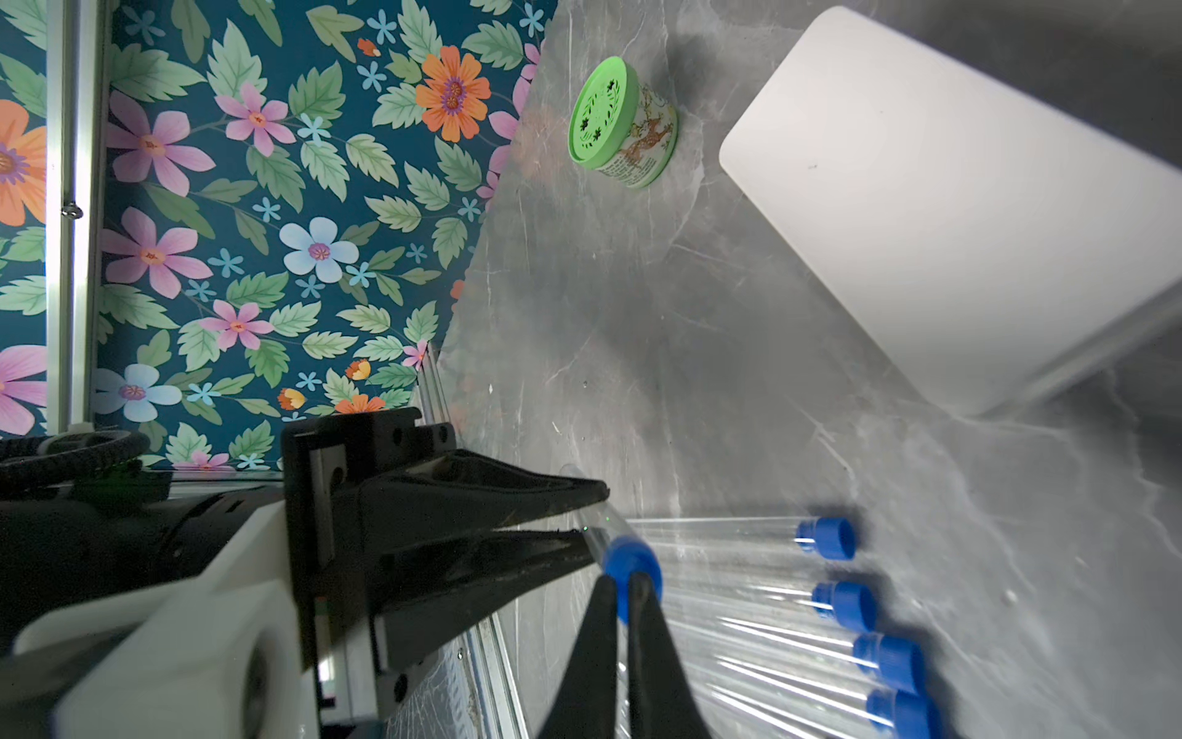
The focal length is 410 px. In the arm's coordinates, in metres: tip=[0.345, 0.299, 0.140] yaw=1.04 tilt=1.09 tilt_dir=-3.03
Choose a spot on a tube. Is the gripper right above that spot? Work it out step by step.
Tube: pixel (822, 537)
Where the gripper would land: (832, 560)
Gap right in the image ≈ -0.001 m
Gap up in the image ≈ 0.008 m
Image right, in the arm's axes = (cos(yaw), sin(yaw)) = (cos(1.04), sin(1.04)) = (0.506, 0.862)
Image up, in the arm's axes = (-sin(yaw), cos(yaw)) = (-0.862, 0.506)
Move = gap right × image right + gap up × image up = -0.001 × (0.506, 0.862) + 0.008 × (-0.862, 0.506) = (-0.007, 0.003) m
Goal = tip + move = (0.345, 0.299) + (-0.007, 0.003) = (0.338, 0.302) m
Distance to move = √((-0.007)² + 0.003²) = 0.008 m
Lined up (within 0.02 m)? 0.008 < 0.02, so yes
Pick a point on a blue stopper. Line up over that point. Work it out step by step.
Blue stopper: pixel (851, 598)
Where the gripper would land: (832, 560)
Gap right in the image ≈ 0.007 m
Gap up in the image ≈ -0.012 m
Image right, in the arm's axes = (cos(yaw), sin(yaw)) = (cos(1.04), sin(1.04)) = (0.506, 0.862)
Image up, in the arm's axes = (-sin(yaw), cos(yaw)) = (-0.862, 0.506)
Move = gap right × image right + gap up × image up = 0.007 × (0.506, 0.862) + (-0.012) × (-0.862, 0.506) = (0.014, 0.000) m
Goal = tip + move = (0.345, 0.299) + (0.014, 0.000) = (0.359, 0.299) m
Distance to move = √(0.014² + 0.000²) = 0.014 m
Lined up already (within 0.02 m)? 0.014 < 0.02, so yes
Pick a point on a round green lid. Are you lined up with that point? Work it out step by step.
Round green lid: pixel (605, 109)
Where the gripper would land: (832, 560)
Gap right in the image ≈ -0.084 m
Gap up in the image ≈ 0.254 m
Image right, in the arm's axes = (cos(yaw), sin(yaw)) = (cos(1.04), sin(1.04)) = (0.506, 0.862)
Image up, in the arm's axes = (-sin(yaw), cos(yaw)) = (-0.862, 0.506)
Move = gap right × image right + gap up × image up = -0.084 × (0.506, 0.862) + 0.254 × (-0.862, 0.506) = (-0.261, 0.056) m
Goal = tip + move = (0.345, 0.299) + (-0.261, 0.056) = (0.084, 0.355) m
Distance to move = √((-0.261)² + 0.056²) = 0.267 m
Lined up (within 0.02 m)? 0.267 ≥ 0.02, so no
